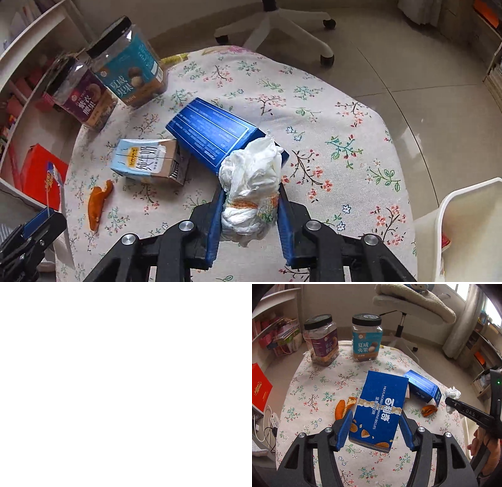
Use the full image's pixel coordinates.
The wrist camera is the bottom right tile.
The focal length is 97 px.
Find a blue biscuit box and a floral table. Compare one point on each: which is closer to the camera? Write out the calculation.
Blue biscuit box: pixel (381, 407), depth: about 11.0 cm
Floral table: pixel (317, 383), depth: about 26.0 cm
Compare the depths: 11.0 < 26.0
Closer to the camera: blue biscuit box
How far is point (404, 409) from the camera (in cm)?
25.3
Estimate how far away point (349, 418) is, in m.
0.101
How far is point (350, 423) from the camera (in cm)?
10.2
